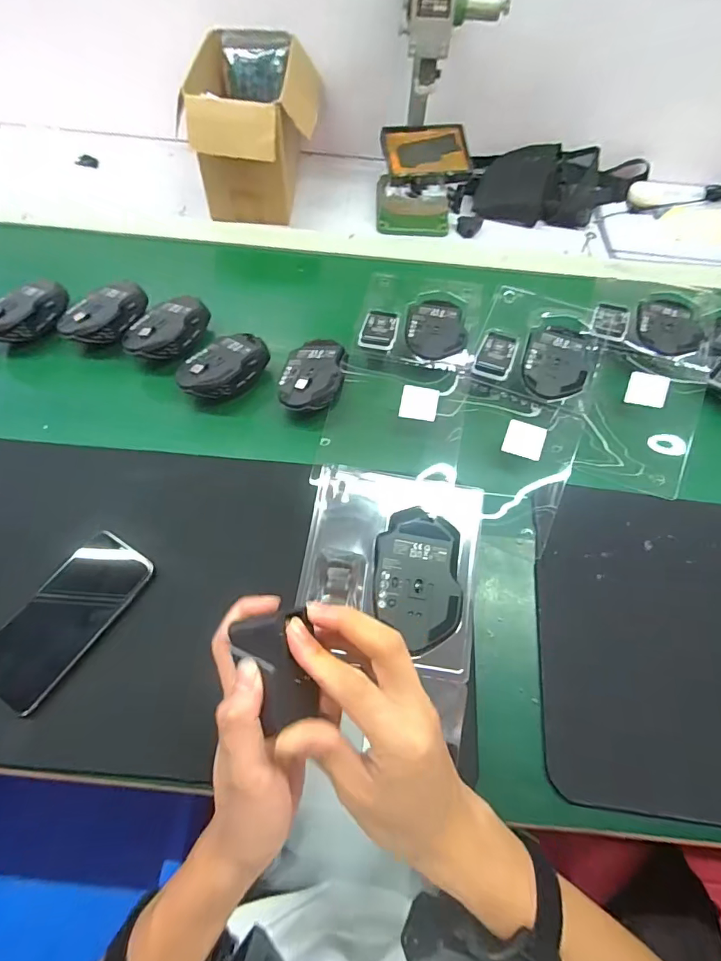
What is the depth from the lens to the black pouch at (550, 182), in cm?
76.2
